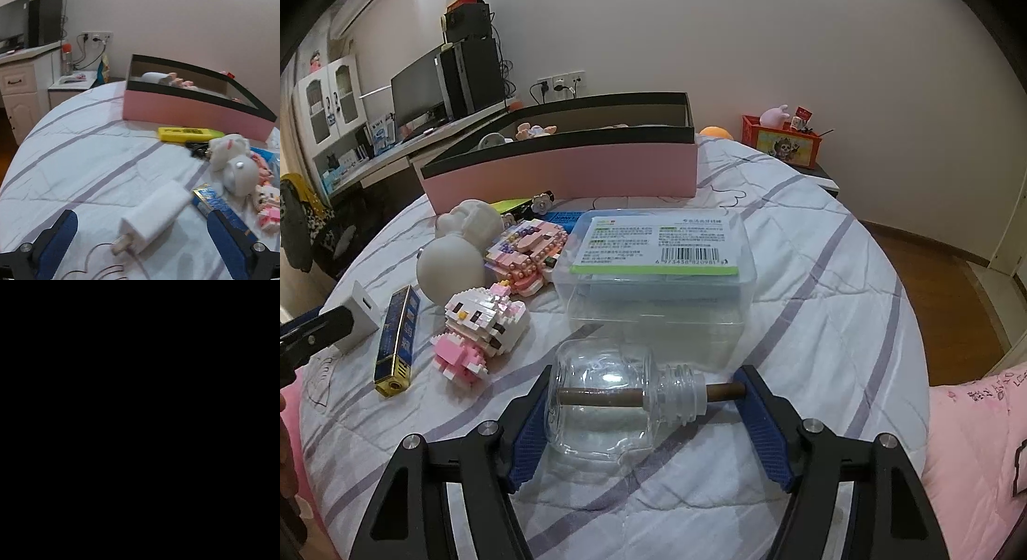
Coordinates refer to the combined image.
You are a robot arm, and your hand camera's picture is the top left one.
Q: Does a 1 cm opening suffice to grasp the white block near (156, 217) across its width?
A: no
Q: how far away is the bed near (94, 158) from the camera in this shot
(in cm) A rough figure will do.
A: 17
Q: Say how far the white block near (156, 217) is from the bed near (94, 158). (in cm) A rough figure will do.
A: 10
